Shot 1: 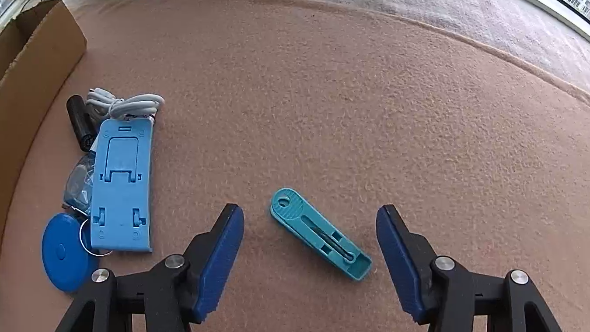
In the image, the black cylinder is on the left.
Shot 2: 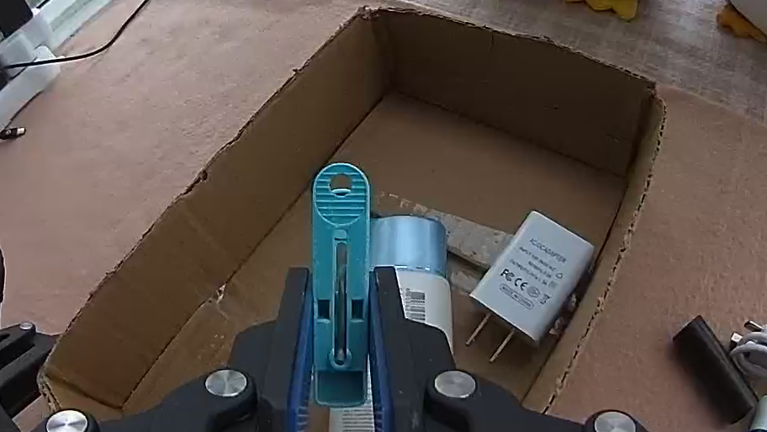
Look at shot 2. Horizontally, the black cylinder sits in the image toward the right.
